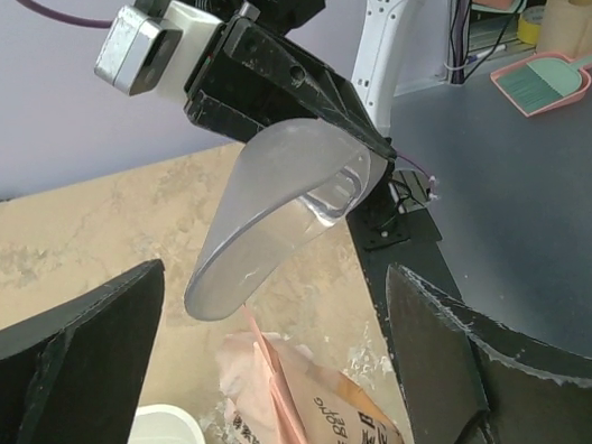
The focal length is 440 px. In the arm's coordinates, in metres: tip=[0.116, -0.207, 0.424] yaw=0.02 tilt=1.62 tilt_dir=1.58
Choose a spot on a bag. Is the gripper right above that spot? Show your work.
Bag: at (297, 413)
Spot straight below the gripper: (274, 275)
Offset right in the picture ≈ -0.021 m, ignoring height (the point only appears right of the landing spot because of the viewpoint)
Offset up in the picture ≈ -0.001 m
Picture right, in the arm's axes = (cos(yaw), sin(yaw)) = (cos(0.02), sin(0.02)) = (1.000, 0.020)
Picture up, in the arm's axes = (-sin(yaw), cos(yaw)) = (-0.020, 1.000)
Move = offset right * picture right + offset up * picture up = -0.021 * (1.000, 0.020) + (-0.001) * (-0.020, 1.000) = (-0.021, -0.001) m
Target = tip + move = (0.116, -0.207) + (-0.021, -0.001) = (0.095, -0.208) m
Distance to move = sqrt((-0.021)^2 + (-0.001)^2) = 0.021 m
Lined up (within 0.02 m)? 0.021 >= 0.02, so no
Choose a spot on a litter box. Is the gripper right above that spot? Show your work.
Litter box: at (165, 435)
Spot straight below the gripper: (274, 275)
Offset right in the picture ≈ -0.229 m
Offset up in the picture ≈ 0.071 m, ignoring height (the point only appears below the landing spot because of the viewpoint)
Picture right, in the arm's axes = (cos(yaw), sin(yaw)) = (cos(0.02), sin(0.02)) = (1.000, 0.020)
Picture up, in the arm's axes = (-sin(yaw), cos(yaw)) = (-0.020, 1.000)
Move = offset right * picture right + offset up * picture up = -0.229 * (1.000, 0.020) + 0.071 * (-0.020, 1.000) = (-0.230, 0.066) m
Target = tip + move = (0.116, -0.207) + (-0.230, 0.066) = (-0.114, -0.141) m
Distance to move = sqrt((-0.230)^2 + 0.066^2) = 0.239 m
Lined up (within 0.02 m)? 0.239 >= 0.02, so no
